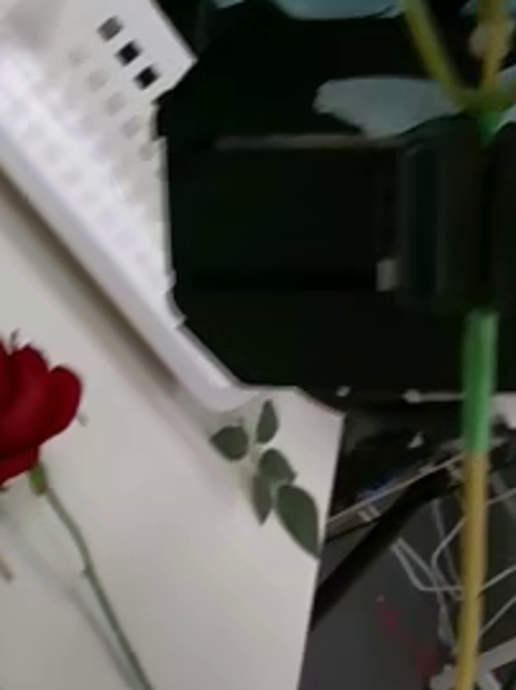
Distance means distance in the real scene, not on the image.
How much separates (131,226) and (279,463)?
24.8 cm

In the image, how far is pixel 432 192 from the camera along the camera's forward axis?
0.404 ft

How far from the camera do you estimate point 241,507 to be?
79.9 centimetres

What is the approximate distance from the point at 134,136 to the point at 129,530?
46.8 cm

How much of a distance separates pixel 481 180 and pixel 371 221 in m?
0.056

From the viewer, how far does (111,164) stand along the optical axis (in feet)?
3.166

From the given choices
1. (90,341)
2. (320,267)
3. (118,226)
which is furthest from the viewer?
(118,226)

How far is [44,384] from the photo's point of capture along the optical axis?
0.536 meters

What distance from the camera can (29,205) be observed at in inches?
30.99

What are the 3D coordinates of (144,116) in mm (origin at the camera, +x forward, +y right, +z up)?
(988, -104, 207)

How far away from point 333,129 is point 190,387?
2.046ft

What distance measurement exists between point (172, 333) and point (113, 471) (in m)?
0.143

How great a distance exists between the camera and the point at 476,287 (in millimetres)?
125

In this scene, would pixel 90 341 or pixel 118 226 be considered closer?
pixel 90 341

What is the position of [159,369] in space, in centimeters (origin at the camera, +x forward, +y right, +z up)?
(81.4, -7.8, -2.1)

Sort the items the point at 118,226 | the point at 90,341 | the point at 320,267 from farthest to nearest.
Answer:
the point at 118,226
the point at 90,341
the point at 320,267

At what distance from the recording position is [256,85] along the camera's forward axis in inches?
7.09

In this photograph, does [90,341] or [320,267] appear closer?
[320,267]

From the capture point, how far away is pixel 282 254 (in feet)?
0.604

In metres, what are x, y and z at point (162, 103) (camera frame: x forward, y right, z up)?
(0.185, -0.016, 0.041)

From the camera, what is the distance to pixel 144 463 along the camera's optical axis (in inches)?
27.96

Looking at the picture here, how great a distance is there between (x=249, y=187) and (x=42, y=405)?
1.204 feet
